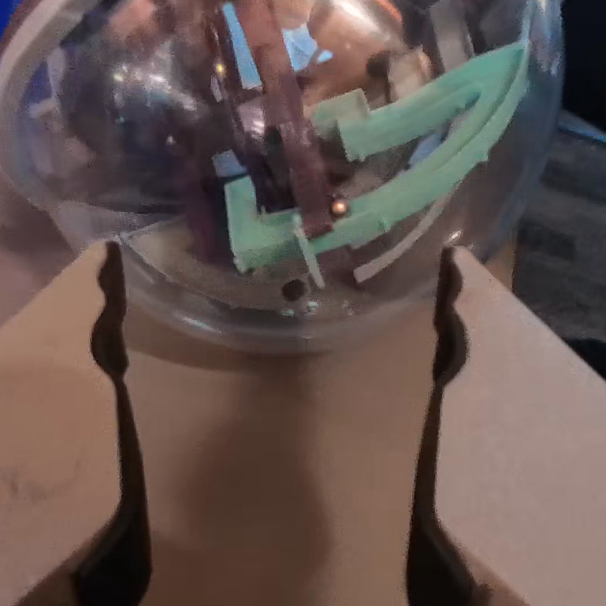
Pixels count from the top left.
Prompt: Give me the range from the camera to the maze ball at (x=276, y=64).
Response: About 0.12 m

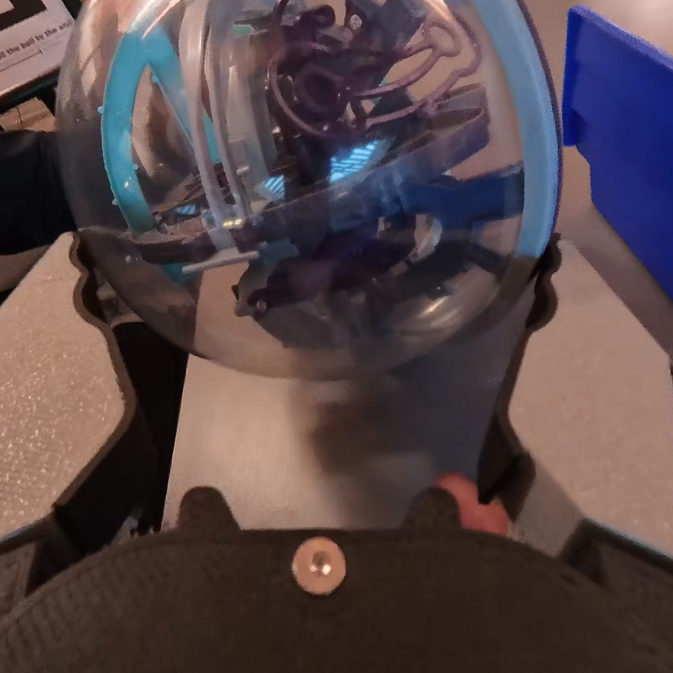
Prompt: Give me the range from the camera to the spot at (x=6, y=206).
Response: About 0.40 m

